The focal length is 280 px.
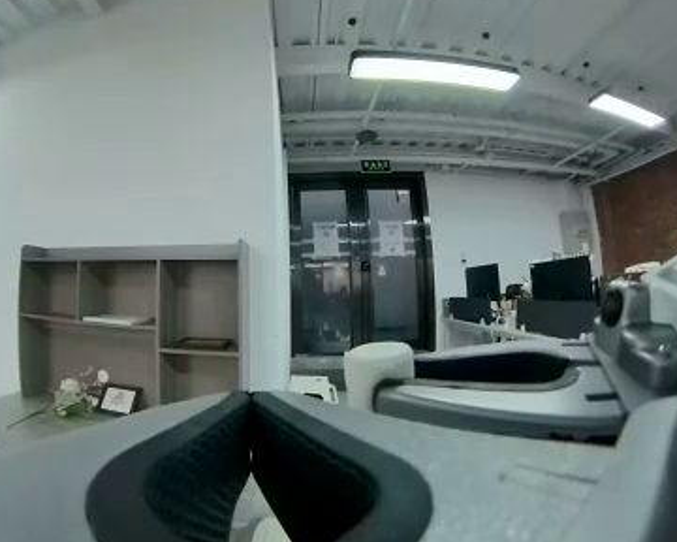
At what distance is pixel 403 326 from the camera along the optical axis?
4.03m

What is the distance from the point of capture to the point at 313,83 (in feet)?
7.54

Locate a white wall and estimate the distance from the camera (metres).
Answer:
[115, 136], 0.838 metres

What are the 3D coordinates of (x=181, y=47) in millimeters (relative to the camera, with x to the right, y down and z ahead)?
(-625, -1001, 910)

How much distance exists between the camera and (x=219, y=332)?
87.5 centimetres

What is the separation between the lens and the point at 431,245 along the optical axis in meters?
4.10

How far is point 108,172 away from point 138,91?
39.4cm

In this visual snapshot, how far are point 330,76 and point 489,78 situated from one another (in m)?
1.28

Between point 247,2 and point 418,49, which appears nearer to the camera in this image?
point 247,2

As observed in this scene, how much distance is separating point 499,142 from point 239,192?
4096mm

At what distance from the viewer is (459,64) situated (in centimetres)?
160.1

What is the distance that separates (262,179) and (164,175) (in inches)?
14.69

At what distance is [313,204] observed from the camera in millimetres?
3881

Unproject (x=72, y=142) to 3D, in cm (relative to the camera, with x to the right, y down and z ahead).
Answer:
(-110.7, -57.1, 79.6)

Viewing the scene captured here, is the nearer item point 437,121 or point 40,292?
point 40,292

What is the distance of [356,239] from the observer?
3965 mm

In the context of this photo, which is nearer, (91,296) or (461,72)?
(91,296)

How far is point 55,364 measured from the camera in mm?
734
